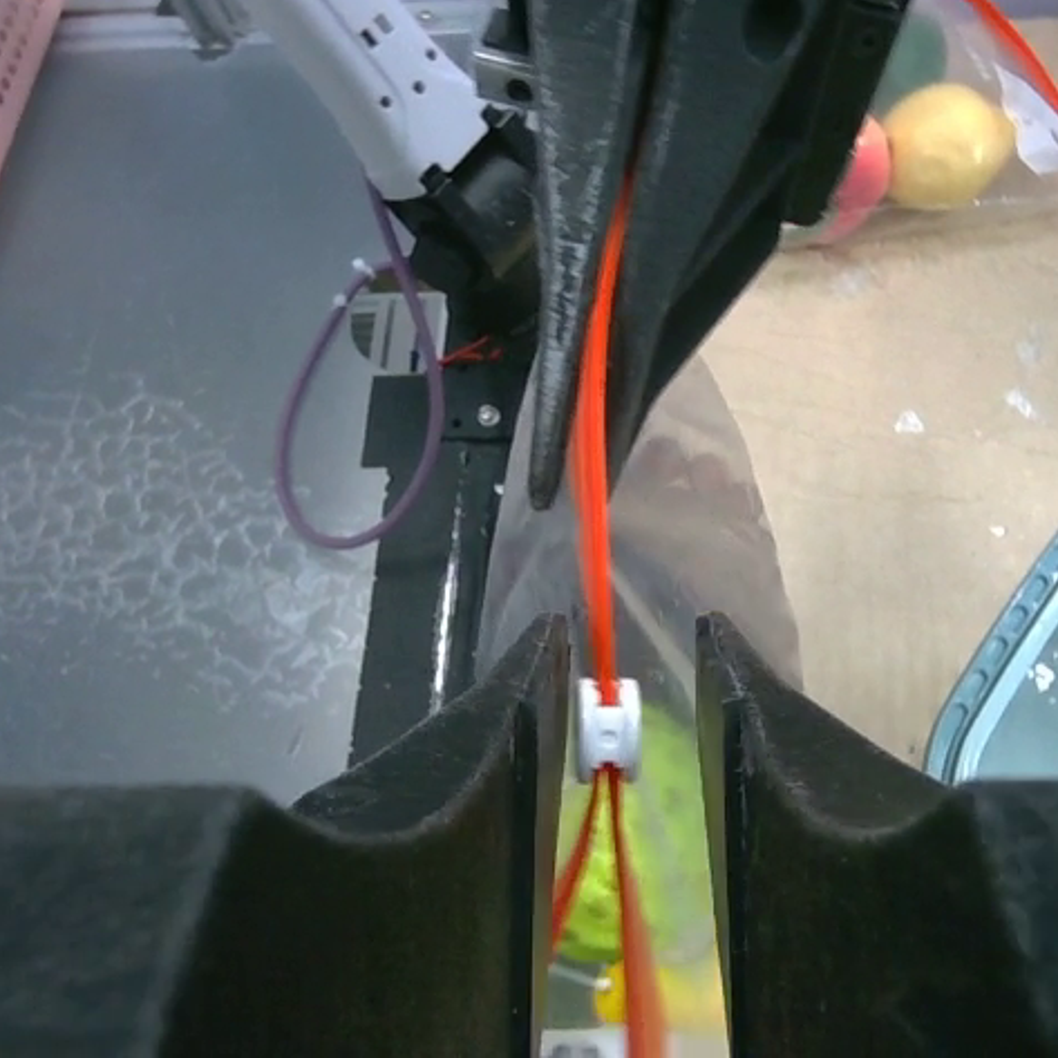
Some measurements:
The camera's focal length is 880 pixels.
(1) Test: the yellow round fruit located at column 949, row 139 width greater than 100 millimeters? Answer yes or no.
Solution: no
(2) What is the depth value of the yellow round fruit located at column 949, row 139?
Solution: approx. 536 millimeters
